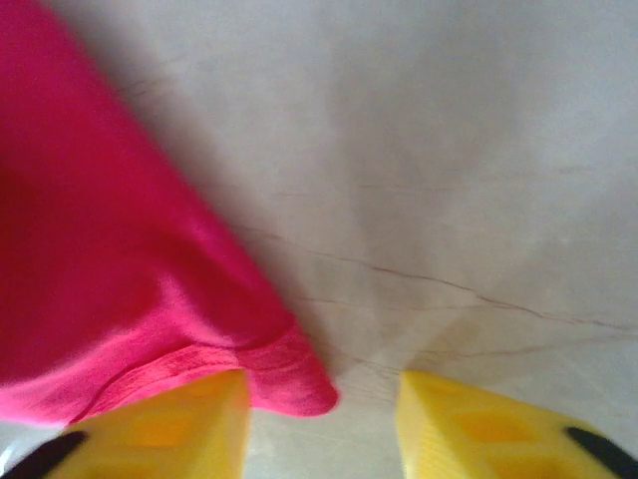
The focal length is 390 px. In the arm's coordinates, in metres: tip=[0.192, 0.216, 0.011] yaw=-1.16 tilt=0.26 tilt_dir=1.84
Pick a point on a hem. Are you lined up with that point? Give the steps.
Hem: pixel (290, 374)
Where the gripper would land: (320, 388)
Offset right in the picture: about -0.005 m
Offset up in the picture: about 0.008 m
Picture right, in the arm's axes = (cos(yaw), sin(yaw)) = (cos(-1.16), sin(-1.16)) = (0.399, -0.917)
Picture up, in the arm's axes = (-sin(yaw), cos(yaw)) = (0.917, 0.399)
Move = offset right * picture right + offset up * picture up = -0.005 * (0.399, -0.917) + 0.008 * (0.917, 0.399) = (0.005, 0.008) m
Target = tip + move = (0.192, 0.216) + (0.005, 0.008) = (0.197, 0.224) m
Distance to move = sqrt(0.005^2 + 0.008^2) = 0.009 m
Lined up (within 0.02 m)? 0.009 < 0.02, so yes
